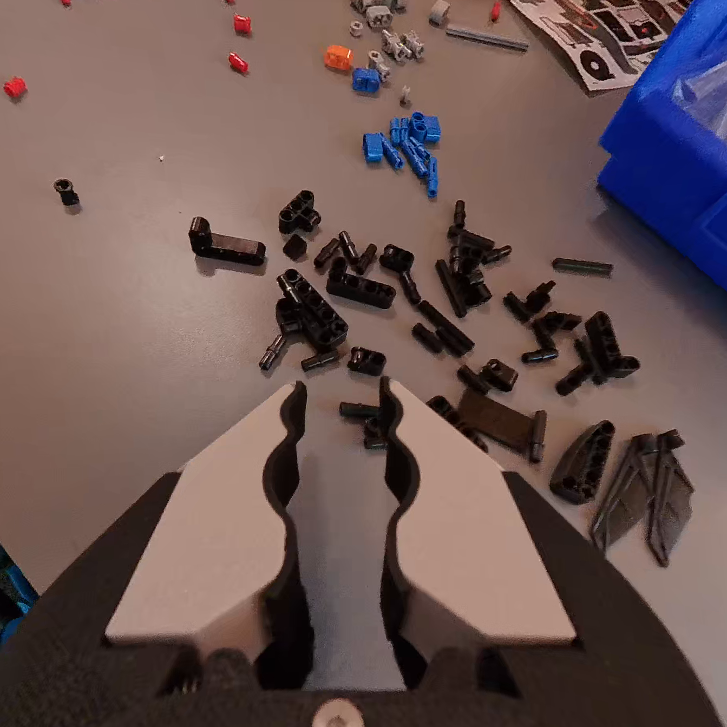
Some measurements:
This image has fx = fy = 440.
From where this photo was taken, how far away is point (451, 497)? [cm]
roughly 8.5 cm

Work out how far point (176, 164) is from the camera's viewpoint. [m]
roughly 0.226 m

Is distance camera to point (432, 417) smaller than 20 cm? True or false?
true

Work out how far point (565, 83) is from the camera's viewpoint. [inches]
roughly 12.5 in

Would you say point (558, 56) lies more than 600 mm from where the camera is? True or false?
false

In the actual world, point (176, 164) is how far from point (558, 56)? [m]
roughly 0.265 m

